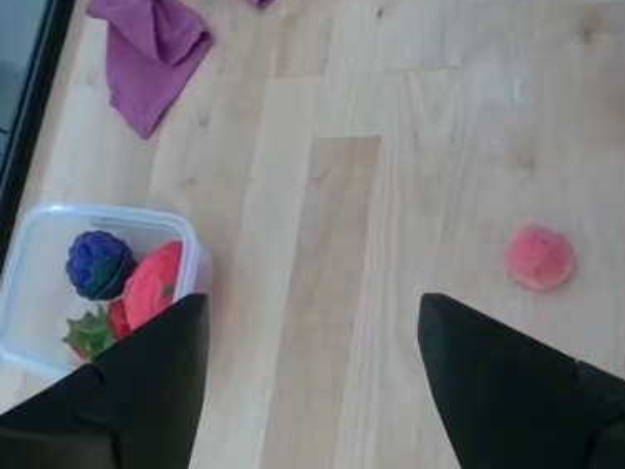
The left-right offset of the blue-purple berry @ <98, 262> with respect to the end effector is 5.2 inches to the left.
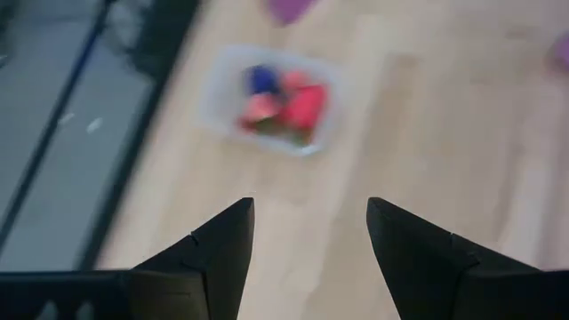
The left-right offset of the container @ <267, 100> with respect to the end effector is 1.4 inches to the left.
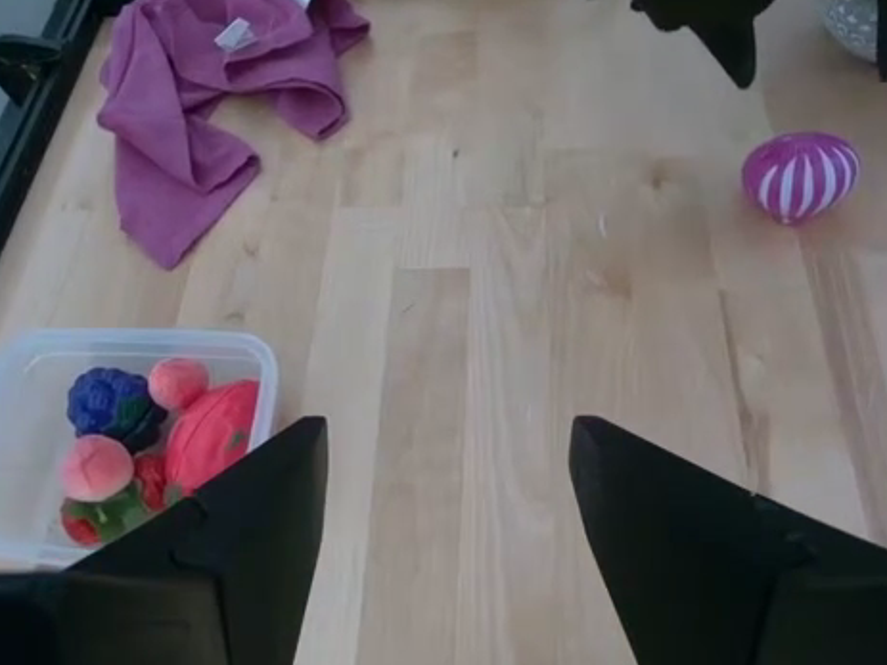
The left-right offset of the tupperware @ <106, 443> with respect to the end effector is 6.2 inches to the left.
